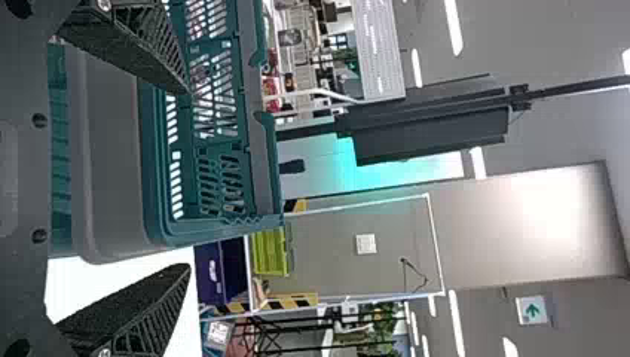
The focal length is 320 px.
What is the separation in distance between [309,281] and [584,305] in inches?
78.29

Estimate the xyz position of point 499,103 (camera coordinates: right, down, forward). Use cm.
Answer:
(77.5, -31.7, 138.0)

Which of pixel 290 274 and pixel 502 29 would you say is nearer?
pixel 290 274

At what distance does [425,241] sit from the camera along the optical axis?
2085 mm

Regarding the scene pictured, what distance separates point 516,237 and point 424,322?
3.258m

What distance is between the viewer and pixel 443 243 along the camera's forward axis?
6.763 ft

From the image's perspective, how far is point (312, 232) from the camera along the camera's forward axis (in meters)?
2.198

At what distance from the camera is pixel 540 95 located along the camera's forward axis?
136.1 centimetres

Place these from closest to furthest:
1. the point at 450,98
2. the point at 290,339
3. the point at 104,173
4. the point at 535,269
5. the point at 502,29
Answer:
the point at 104,173 < the point at 450,98 < the point at 535,269 < the point at 502,29 < the point at 290,339

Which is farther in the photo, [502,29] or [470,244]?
[502,29]

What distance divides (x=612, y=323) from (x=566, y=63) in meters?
1.756

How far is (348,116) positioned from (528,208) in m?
1.384

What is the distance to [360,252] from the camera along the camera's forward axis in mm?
2136

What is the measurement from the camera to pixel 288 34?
1377 millimetres

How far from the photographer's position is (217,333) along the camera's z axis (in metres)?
2.034

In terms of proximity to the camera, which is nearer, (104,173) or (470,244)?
(104,173)

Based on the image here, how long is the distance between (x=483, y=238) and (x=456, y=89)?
1.035 m

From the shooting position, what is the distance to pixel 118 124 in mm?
202

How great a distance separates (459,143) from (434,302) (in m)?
3.642

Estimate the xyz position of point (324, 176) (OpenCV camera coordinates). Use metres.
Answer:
(0.033, -0.006, 2.241)

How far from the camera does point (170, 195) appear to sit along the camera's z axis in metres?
0.210

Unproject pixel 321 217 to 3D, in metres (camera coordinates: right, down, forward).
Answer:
(0.013, 0.278, 2.202)

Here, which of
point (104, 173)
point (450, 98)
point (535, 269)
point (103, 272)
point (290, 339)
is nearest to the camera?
point (104, 173)
